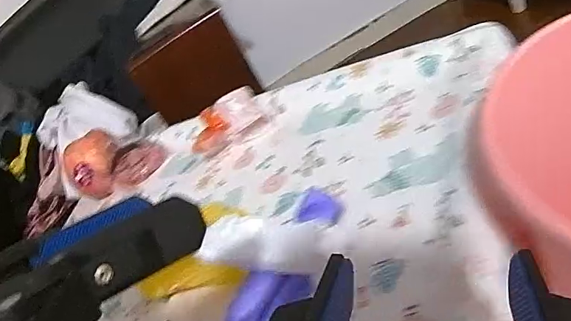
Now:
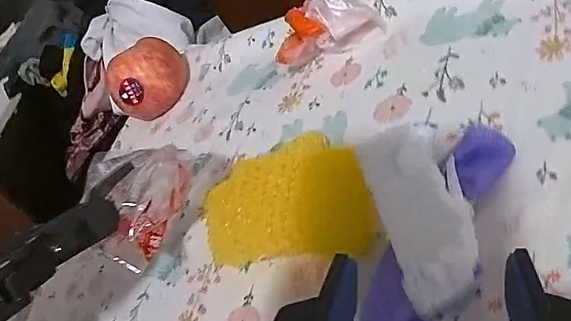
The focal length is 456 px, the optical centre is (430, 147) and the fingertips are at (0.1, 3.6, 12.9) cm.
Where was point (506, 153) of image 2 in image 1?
[331, 211]
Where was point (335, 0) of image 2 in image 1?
[234, 102]
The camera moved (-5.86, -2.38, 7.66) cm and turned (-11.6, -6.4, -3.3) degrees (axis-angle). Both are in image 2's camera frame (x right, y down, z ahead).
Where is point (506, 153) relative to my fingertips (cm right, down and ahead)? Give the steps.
Same point in image 1: (331, 211)
Lens distortion: small
Without the rotation = (331, 211) rotated by (11.6, 6.4, 3.3) degrees = (383, 114)
Disparity in x = 383 - 506 = -123 px
Pixels from centre = 383 - 430 = -47 px
Depth = (focal length * move right - pixels from centre * move ahead) / disparity = (456 * (-5.86) - (-47) * 7.66) / (-123) = (-2672.16 - (-360.02)) / (-123) = -2312.14 / (-123) = 18.8 cm
Right of the camera = (x - centre x) * depth / focal length = (506 - 430) * 18.8 / 456 = 3.1 cm
Down from the camera = (y - centre y) * depth / focal length = (153 - 147) * 18.8 / 456 = 0.2 cm
Offset = (right, down, depth) - fingertips = (3.1, 0.2, 18.8) - (0.1, 3.6, 12.9) = (3.0, -3.4, 5.9) cm
Between the fingers? no
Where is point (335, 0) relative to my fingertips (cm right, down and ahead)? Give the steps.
Same point in image 1: (234, 102)
Lens distortion: too large to triangulate
Estimated depth ~ 28.8 cm
Right of the camera ~ -6.3 cm
Down from the camera ~ -9.8 cm
Offset = (right, down, depth) - fingertips = (-6.3, -9.8, 28.8) - (0.1, 3.6, 12.9) = (-6.4, -13.4, 15.9) cm
Between the fingers? no
